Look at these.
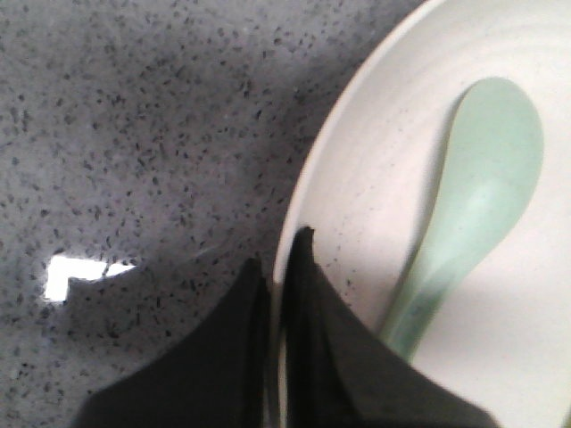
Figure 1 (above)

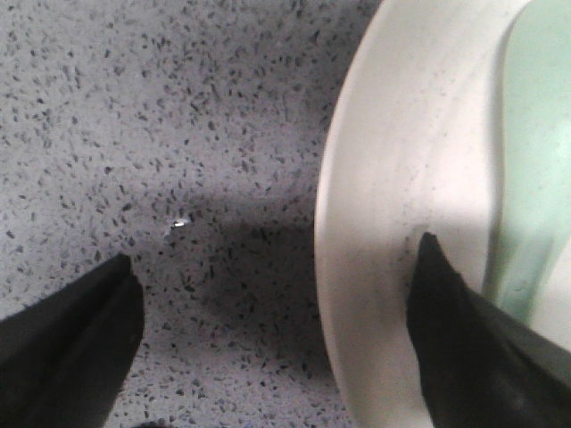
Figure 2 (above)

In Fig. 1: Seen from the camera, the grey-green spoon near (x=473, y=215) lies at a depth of 169 mm.
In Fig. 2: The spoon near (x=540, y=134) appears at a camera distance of 121 mm.
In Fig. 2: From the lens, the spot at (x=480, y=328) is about 81 mm away.
